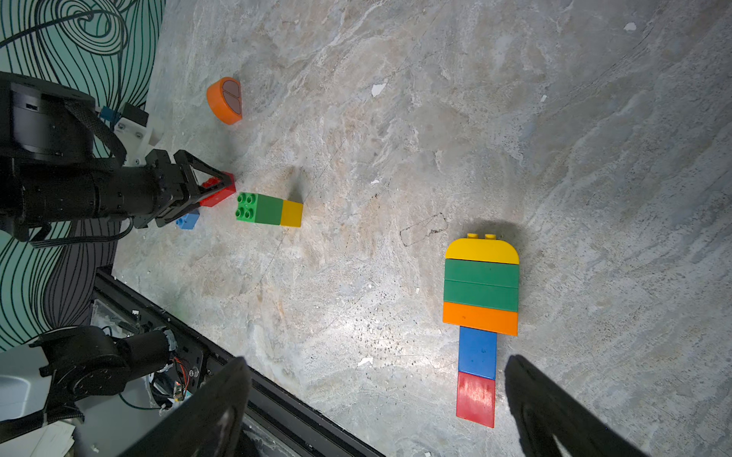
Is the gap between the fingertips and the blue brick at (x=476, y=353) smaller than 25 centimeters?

Yes.

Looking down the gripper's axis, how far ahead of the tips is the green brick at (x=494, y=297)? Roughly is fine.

5 inches.

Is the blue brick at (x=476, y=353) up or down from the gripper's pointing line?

Down.

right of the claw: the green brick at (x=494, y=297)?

Yes.

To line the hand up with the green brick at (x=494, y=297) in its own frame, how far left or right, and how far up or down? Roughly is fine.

Right 4 inches, then down 3 inches.

